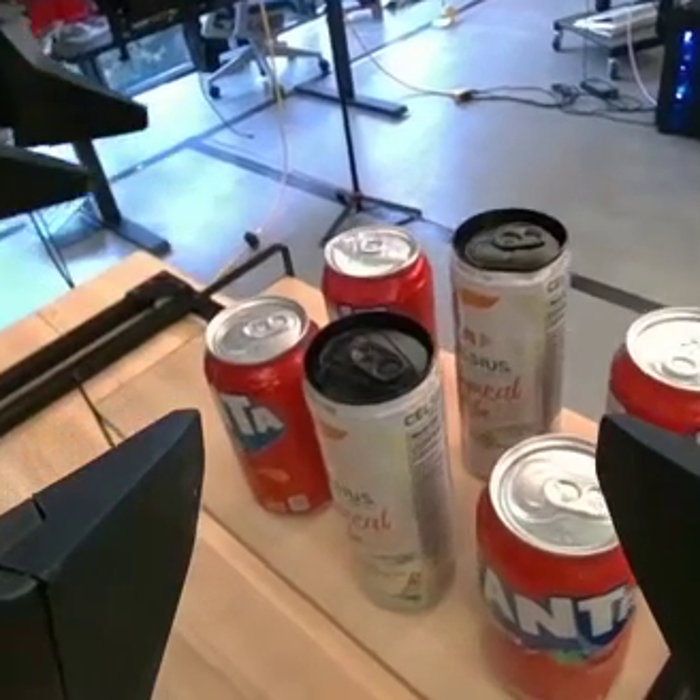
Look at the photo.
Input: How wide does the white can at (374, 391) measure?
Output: Approximately 4.9 cm.
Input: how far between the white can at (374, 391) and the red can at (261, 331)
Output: Approximately 11.0 cm.
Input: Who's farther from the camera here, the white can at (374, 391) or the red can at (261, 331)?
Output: The red can.
